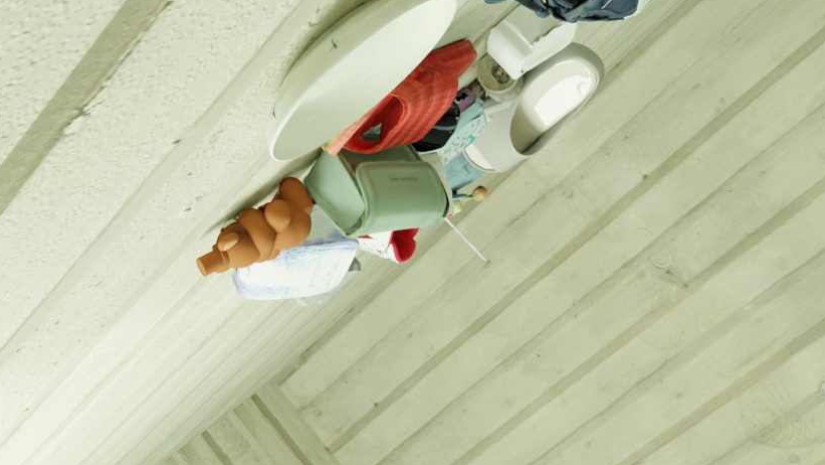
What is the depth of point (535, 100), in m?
1.27
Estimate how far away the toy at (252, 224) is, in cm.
90.7
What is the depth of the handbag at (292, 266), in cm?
105.9
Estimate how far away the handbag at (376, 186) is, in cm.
94.3
